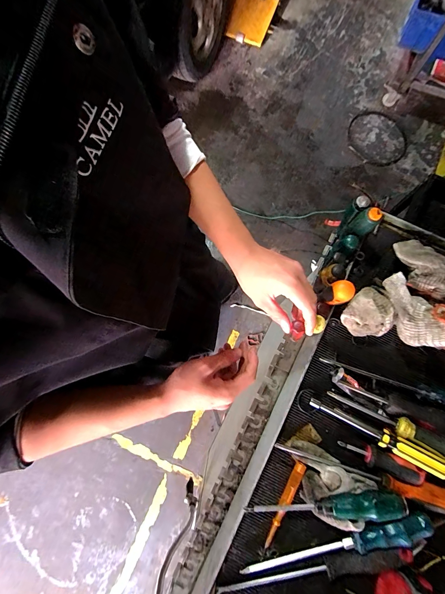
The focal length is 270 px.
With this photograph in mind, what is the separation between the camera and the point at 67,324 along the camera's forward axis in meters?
0.19

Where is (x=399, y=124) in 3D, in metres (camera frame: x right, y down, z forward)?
(1.084, -1.055, 1.683)

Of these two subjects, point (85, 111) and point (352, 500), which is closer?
point (85, 111)

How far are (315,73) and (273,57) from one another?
0.964 feet

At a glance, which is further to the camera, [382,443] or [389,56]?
[389,56]

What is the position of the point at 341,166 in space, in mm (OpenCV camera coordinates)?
(711, -780, 1637)

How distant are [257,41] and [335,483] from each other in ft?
7.66

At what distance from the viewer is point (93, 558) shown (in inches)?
48.38

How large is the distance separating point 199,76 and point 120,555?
2.55 meters

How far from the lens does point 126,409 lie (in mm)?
342

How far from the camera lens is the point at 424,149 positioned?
65.52 inches

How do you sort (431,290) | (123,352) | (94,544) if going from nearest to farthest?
(123,352)
(431,290)
(94,544)

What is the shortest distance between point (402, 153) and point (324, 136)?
467 mm

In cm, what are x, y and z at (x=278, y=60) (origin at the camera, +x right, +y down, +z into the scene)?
(36.7, -154.6, 179.8)

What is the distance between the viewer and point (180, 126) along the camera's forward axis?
0.36 meters

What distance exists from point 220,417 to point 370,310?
1.07 meters

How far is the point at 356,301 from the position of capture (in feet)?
1.34

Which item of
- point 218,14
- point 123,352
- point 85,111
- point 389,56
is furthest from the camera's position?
point 389,56

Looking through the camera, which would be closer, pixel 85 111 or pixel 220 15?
pixel 85 111

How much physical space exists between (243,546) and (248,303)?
1114 mm

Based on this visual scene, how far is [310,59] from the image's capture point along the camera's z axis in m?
1.77

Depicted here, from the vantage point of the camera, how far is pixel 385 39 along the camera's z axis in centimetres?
180.2

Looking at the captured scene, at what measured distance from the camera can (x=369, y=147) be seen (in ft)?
5.39
